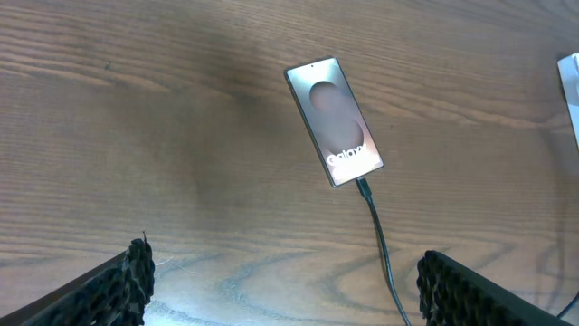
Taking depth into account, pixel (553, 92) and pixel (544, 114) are 2.2 in apart.
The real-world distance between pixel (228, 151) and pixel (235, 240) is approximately 3.9 in.
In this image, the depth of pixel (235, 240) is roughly 12.6 in.
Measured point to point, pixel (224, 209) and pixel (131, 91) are 6.6 in apart.
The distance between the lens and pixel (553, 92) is 20.1 in.
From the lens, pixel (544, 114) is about 19.4 in away.
